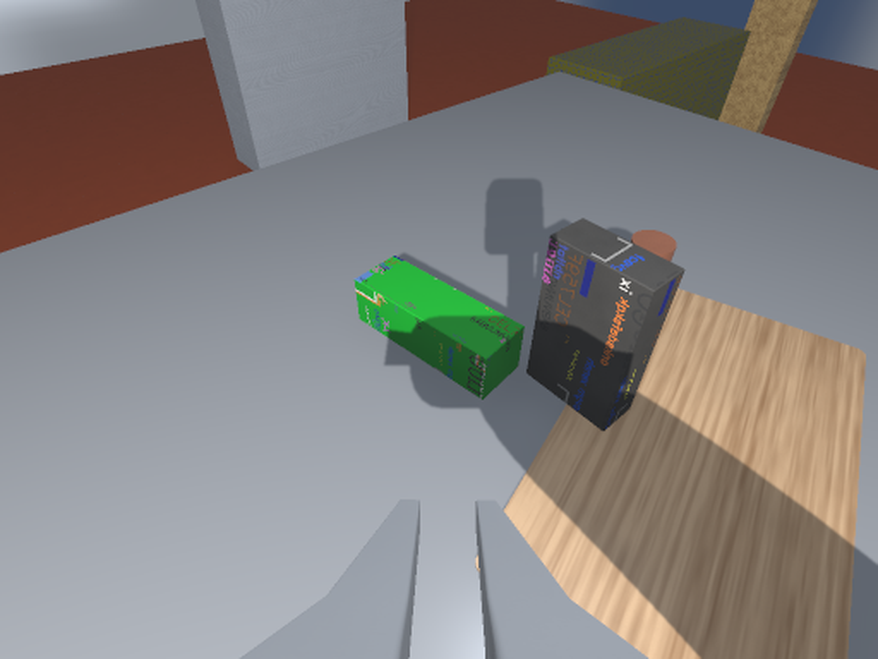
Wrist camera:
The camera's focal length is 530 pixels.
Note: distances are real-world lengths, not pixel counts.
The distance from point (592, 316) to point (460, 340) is 10.3 centimeters.
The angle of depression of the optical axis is 43°.
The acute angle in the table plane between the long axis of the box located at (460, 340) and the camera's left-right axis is 42°.
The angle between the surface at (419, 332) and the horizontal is 90°.
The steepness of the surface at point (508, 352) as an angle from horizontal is 89°.
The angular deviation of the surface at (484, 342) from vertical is 90°.
